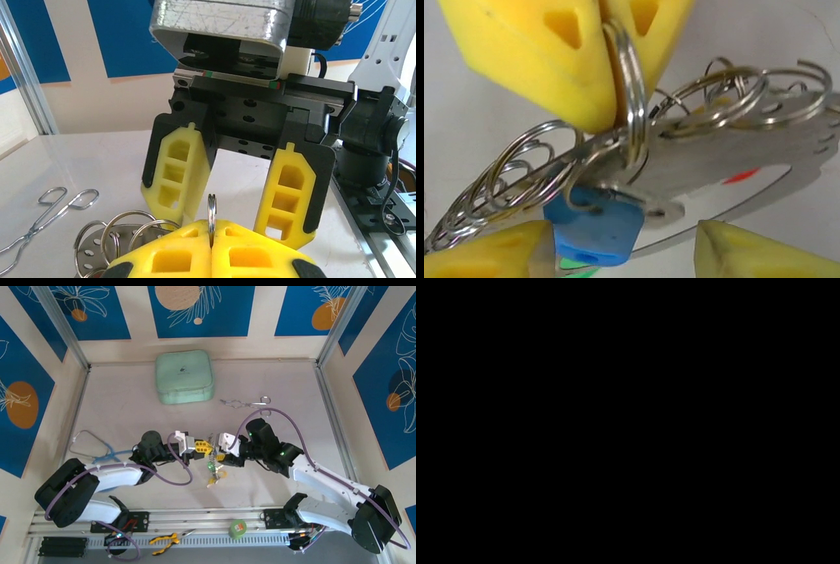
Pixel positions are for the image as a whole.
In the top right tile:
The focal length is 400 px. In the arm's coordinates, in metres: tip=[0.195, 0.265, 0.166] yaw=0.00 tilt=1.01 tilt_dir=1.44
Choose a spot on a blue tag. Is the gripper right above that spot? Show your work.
Blue tag: at (592, 227)
Where the gripper would land: (624, 242)
Gap right in the image ≈ -0.008 m
Gap up in the image ≈ 0.002 m
Image right, in the arm's axes = (cos(yaw), sin(yaw)) = (cos(0.00), sin(0.00)) = (1.000, 0.000)
Image up, in the arm's axes = (-sin(yaw), cos(yaw)) = (0.000, 1.000)
Move = gap right × image right + gap up × image up = -0.008 × (1.000, 0.000) + 0.002 × (0.000, 1.000) = (-0.008, 0.002) m
Goal = tip + move = (0.195, 0.265) + (-0.008, 0.002) = (0.187, 0.267) m
Distance to move = √((-0.008)² + 0.002²) = 0.008 m
Lined up (within 0.02 m)? 0.008 < 0.02, so yes
